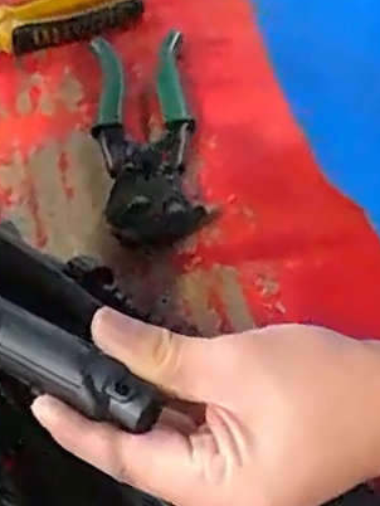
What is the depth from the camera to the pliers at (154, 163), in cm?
53.1
